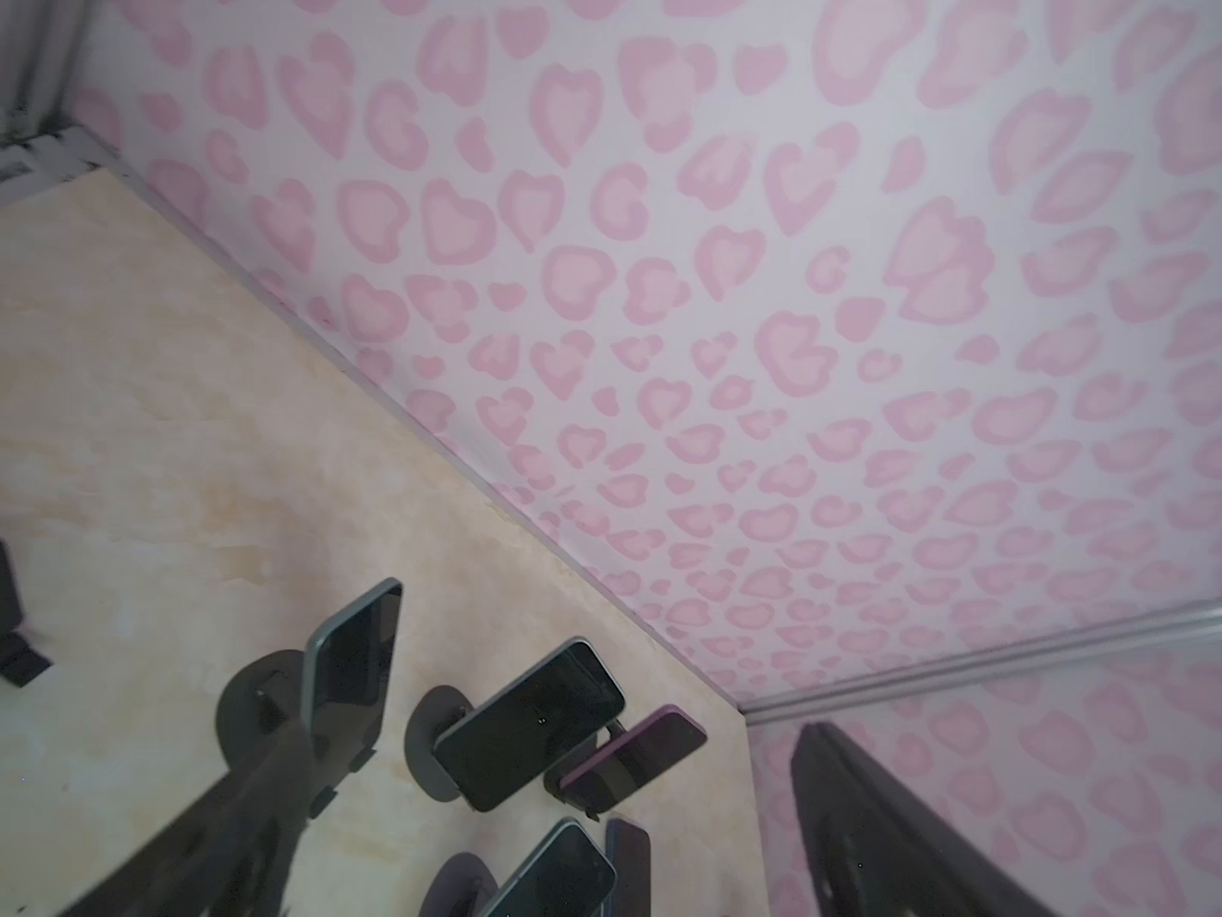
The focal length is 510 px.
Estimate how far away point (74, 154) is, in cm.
44.0
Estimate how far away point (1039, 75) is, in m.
0.37
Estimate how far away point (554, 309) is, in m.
0.51
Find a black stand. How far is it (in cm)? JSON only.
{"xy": [442, 708], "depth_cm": 47.0}
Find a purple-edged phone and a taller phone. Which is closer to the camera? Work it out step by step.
Purple-edged phone: at (666, 737), depth ≈ 49.4 cm
Taller phone: at (549, 711), depth ≈ 40.2 cm
Compare the depths: 40.2 < 49.4
Answer: taller phone
